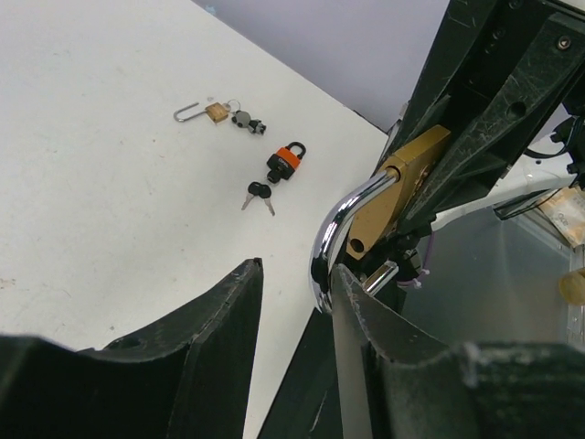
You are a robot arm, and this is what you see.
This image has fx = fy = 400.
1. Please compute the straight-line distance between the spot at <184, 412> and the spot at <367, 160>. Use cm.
Approx. 73 centimetres.
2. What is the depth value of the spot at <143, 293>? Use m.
Approx. 0.51 metres.
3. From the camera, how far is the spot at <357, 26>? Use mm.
Approx. 722 millimetres.
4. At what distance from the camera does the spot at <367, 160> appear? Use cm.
Approx. 76 centimetres.
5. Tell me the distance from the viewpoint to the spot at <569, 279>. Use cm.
Approx. 82 centimetres.
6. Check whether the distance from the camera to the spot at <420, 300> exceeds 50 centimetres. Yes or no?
Yes.
